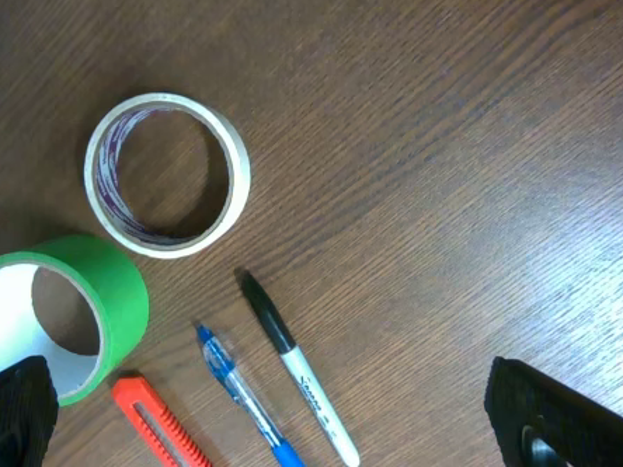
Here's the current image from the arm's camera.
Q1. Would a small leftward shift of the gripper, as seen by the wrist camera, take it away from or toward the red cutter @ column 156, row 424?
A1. toward

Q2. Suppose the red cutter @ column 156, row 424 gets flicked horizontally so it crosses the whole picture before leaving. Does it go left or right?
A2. right

